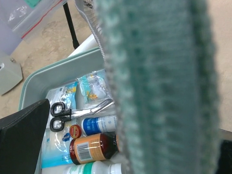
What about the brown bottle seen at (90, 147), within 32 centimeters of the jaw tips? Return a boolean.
true
